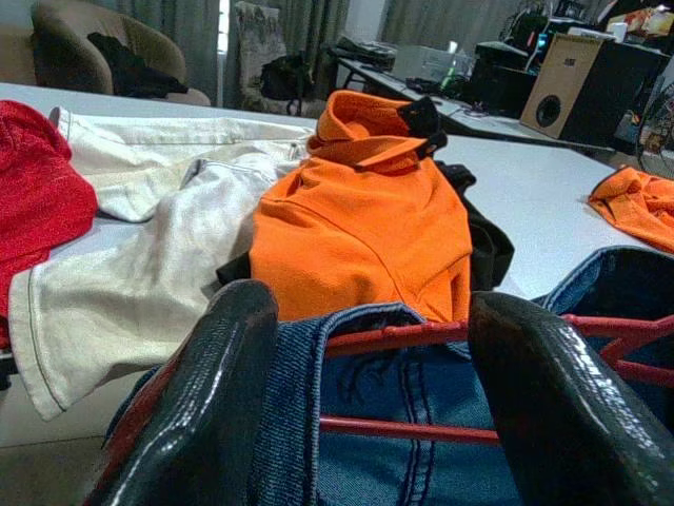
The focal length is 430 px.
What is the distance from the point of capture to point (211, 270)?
1.164 feet

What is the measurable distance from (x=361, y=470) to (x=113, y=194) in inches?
16.06

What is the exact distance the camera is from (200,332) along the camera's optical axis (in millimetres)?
71

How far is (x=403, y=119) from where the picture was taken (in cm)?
47.1

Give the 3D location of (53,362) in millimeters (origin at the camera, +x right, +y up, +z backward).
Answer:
(-183, -67, -269)

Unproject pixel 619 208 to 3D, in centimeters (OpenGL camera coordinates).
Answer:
(54.2, 9.5, -81.9)

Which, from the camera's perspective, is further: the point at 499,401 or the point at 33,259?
the point at 33,259

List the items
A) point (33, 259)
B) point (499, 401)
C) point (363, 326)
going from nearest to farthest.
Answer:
point (499, 401) → point (363, 326) → point (33, 259)

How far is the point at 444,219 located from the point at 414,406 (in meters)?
0.28

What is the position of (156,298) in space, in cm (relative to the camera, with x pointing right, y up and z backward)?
(-13.6, -3.1, -31.4)

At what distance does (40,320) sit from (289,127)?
48.2 centimetres

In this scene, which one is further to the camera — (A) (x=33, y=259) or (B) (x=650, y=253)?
(A) (x=33, y=259)

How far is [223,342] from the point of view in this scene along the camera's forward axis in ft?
0.23

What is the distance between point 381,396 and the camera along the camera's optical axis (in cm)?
16.8

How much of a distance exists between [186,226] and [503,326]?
33.8 cm

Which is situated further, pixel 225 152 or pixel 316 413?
pixel 225 152

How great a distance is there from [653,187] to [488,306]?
97.1 centimetres

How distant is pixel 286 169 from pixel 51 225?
0.27m

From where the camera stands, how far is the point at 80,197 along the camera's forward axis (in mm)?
415

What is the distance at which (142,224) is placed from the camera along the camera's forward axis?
1.473ft

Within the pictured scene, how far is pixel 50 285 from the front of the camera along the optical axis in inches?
12.35

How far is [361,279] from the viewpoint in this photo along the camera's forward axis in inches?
13.48

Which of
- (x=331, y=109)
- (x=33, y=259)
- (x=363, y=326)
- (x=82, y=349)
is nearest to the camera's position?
(x=363, y=326)
